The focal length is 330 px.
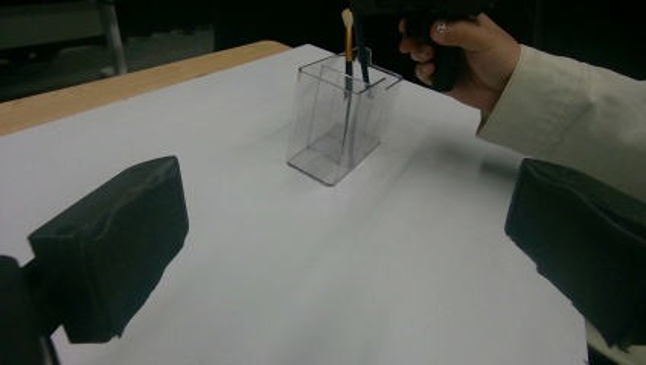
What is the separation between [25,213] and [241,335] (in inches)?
7.54

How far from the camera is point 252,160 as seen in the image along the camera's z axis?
0.345 m

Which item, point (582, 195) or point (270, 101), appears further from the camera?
point (270, 101)

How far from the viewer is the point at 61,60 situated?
1.792 metres

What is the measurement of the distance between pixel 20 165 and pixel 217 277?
0.209m

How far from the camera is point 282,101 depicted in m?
0.460

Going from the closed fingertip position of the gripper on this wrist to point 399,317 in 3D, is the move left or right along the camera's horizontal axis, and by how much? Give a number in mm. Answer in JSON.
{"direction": "right", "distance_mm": 50}

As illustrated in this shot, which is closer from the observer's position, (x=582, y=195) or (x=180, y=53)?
(x=582, y=195)

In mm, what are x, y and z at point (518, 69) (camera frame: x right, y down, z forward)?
(183, -106, 307)

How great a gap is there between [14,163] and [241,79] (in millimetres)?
288

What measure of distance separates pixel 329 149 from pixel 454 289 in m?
0.160

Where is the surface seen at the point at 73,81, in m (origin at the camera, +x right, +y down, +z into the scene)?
(-1.247, -0.509, 1.640)

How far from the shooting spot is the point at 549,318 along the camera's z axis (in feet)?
0.836

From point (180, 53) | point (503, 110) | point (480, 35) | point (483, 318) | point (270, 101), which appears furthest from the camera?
point (180, 53)

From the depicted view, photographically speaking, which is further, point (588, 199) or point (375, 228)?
point (375, 228)

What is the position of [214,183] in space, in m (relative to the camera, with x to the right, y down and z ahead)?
(-0.101, 0.000, 0.308)

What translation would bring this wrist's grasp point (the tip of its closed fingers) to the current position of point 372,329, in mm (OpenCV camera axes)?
(29, 104, 116)

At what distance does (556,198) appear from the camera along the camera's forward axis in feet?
0.234

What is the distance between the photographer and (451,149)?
437mm

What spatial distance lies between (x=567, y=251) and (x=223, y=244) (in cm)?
22.9

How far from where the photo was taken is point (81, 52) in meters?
1.894

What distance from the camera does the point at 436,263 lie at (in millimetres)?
279

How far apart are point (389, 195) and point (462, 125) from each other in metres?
0.238

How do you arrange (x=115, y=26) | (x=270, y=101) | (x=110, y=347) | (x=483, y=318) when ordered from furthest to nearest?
(x=115, y=26) → (x=270, y=101) → (x=483, y=318) → (x=110, y=347)

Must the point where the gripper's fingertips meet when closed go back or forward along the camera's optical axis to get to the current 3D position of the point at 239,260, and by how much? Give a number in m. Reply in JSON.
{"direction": "forward", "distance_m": 0.140}

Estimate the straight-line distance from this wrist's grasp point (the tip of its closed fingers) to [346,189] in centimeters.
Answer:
22.9

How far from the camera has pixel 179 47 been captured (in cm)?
222.4
